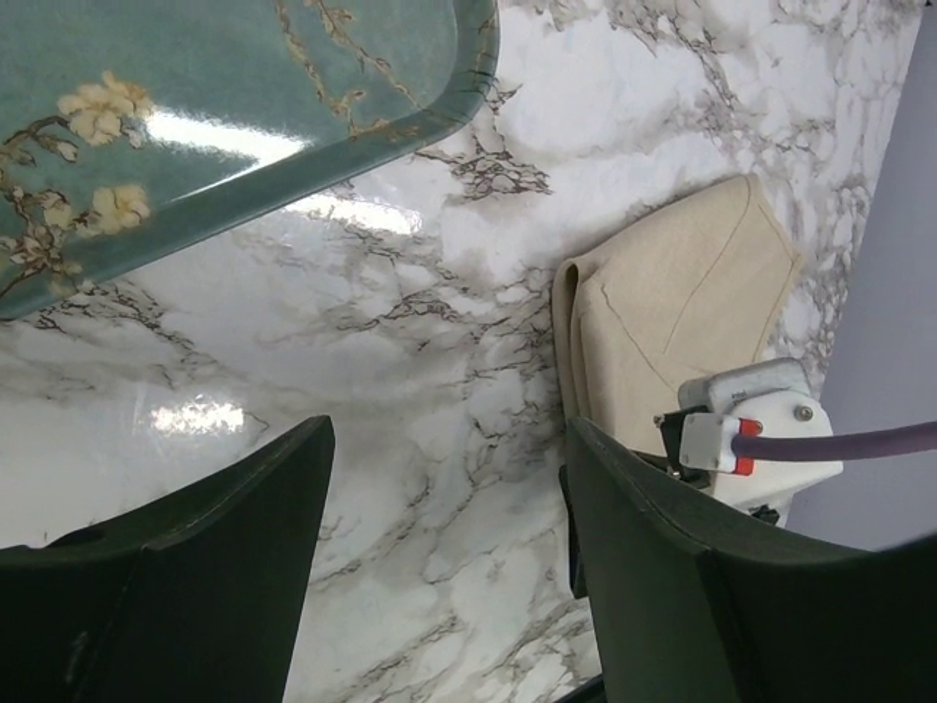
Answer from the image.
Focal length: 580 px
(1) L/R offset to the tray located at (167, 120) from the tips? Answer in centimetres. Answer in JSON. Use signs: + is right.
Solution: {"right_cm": -9.4}
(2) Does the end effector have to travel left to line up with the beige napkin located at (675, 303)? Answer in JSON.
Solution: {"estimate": false}
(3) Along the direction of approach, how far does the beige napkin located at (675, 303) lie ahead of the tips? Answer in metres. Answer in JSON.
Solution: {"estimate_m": 0.217}
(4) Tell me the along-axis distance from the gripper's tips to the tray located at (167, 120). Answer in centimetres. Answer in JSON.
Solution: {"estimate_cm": 9.8}
